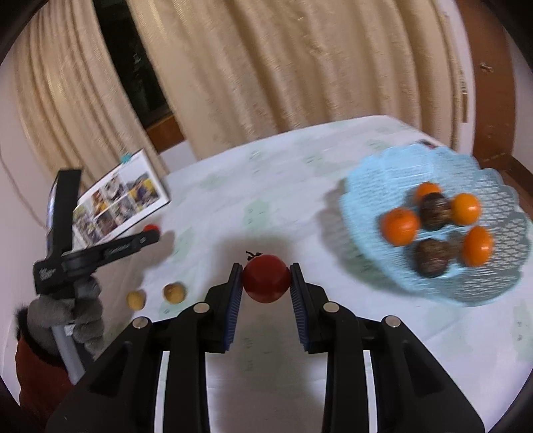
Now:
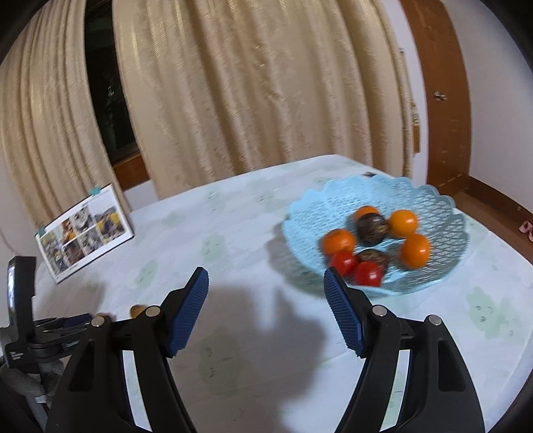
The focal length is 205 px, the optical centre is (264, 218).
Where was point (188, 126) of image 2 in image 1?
[224, 82]
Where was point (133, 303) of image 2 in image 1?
[168, 281]
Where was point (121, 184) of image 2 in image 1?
[155, 146]
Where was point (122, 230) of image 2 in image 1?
[156, 196]
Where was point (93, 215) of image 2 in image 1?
[125, 183]
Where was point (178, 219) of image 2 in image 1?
[217, 182]
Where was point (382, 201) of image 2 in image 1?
[444, 177]
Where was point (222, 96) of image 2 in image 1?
[258, 50]
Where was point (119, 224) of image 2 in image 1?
[152, 191]
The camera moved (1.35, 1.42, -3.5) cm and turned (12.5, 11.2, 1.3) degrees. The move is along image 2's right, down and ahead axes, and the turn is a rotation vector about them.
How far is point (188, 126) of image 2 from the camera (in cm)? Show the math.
Same point in image 1: (224, 82)
Lens distortion: too large to triangulate
Estimated depth ≈ 57.5 cm
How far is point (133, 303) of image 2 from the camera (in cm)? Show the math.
Same point in image 1: (168, 281)
Lens distortion: too large to triangulate
Estimated depth ≈ 22.8 cm
